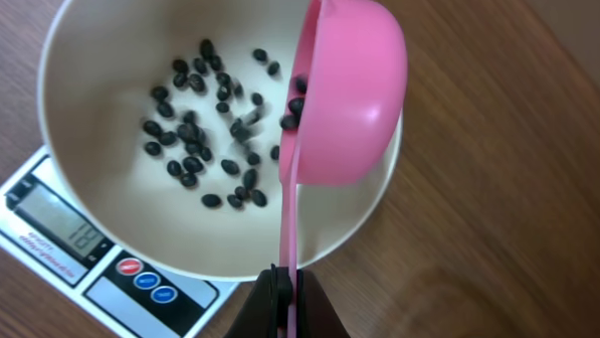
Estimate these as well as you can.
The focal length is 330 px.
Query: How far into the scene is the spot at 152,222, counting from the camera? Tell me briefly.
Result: The spot at 152,222 appears at a camera distance of 16 centimetres.
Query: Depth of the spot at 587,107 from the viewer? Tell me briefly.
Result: The estimated depth of the spot at 587,107 from the camera is 37 centimetres.
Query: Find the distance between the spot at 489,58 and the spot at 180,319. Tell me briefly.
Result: Measured in 3D, the distance from the spot at 489,58 to the spot at 180,319 is 36 centimetres.
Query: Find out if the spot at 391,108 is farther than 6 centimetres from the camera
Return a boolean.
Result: True
